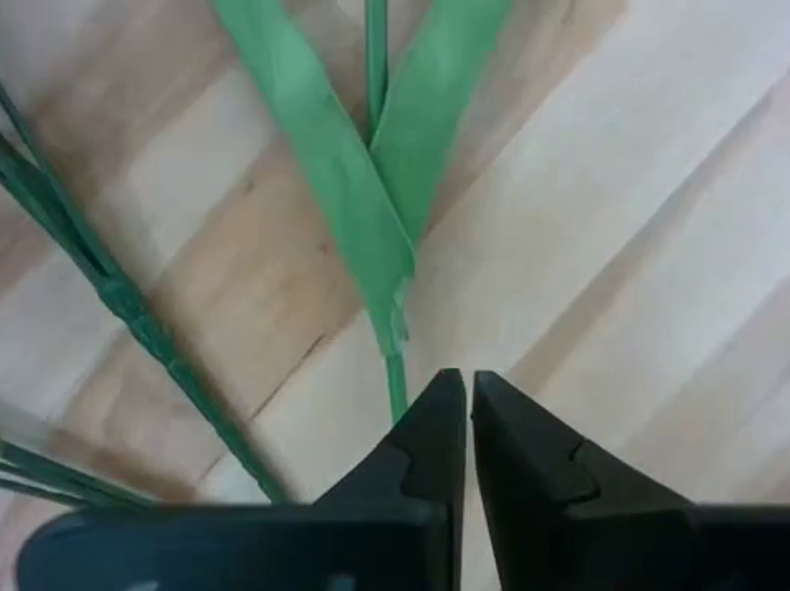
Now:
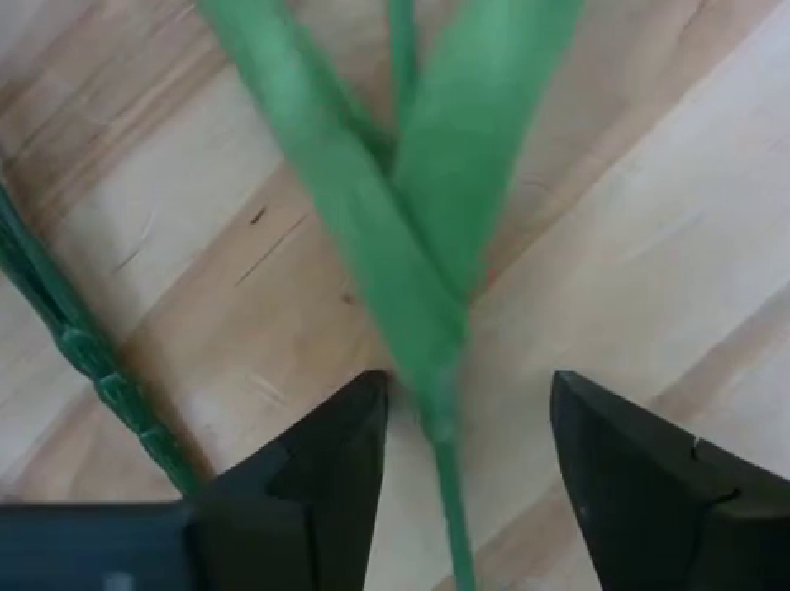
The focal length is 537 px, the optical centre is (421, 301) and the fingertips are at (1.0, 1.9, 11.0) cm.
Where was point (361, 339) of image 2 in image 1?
[336, 281]
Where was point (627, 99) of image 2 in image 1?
[523, 80]
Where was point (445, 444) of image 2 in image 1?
[395, 355]
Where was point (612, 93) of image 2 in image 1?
[513, 76]
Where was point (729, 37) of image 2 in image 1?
[592, 34]
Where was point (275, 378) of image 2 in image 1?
[270, 315]
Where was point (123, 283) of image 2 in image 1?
[147, 243]
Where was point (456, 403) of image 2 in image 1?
[410, 318]
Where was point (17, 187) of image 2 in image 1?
[62, 170]
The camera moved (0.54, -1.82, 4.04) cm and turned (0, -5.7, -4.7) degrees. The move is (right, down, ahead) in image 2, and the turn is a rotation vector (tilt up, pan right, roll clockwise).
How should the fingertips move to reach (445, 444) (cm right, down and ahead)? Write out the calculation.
Match in image 1: (395, 355)
Lens distortion: small
With the camera's turn undone = (395, 355) rotated by (0, 5.7, 4.7) degrees = (444, 355)
Disparity in y = 355 - 444 = -89 px
Pixels from centre = 355 - 301 = 54 px
Depth = (focal length * move down - pixels from centre * move ahead) / disparity = (537 * (-1.82) - 54 * 4.04) / (-89) = (-977.34 - 218.16) / (-89) = -1195.5 / (-89) = 13.4 cm
Right of the camera = (x - centre x) * depth / focal length = (445 - 421) * 13.4 / 537 = 0.6 cm
Down from the camera = (y - centre y) * depth / focal length = (444 - 301) * 13.4 / 537 = 3.6 cm
Offset = (right, down, depth) - fingertips = (0.6, 3.6, 13.4) - (1.0, 1.9, 11.0) = (-0.4, 1.7, 2.4) cm
Would closing now pinch that exact spot? no
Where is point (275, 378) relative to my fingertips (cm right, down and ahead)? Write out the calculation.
Match in image 1: (270, 315)
Lens distortion: small
With the camera's turn undone = (270, 315) rotated by (0, 5.7, 4.7) degrees = (326, 305)
Disparity in y = 305 - 378 = -73 px
Pixels from centre = 305 - 301 = 4 px
Depth = (focal length * move down - pixels from centre * move ahead) / disparity = (537 * (-1.82) - 4 * 4.04) / (-73) = (-977.34 - 16.16) / (-73) = -993.5 / (-73) = 13.6 cm
Right of the camera = (x - centre x) * depth / focal length = (275 - 421) * 13.6 / 537 = -3.7 cm
Down from the camera = (y - centre y) * depth / focal length = (378 - 301) * 13.6 / 537 = 2.0 cm
Offset = (right, down, depth) - fingertips = (-3.7, 2.0, 13.6) - (1.0, 1.9, 11.0) = (-4.7, 0.1, 2.6) cm
Would closing now pinch that exact spot? no
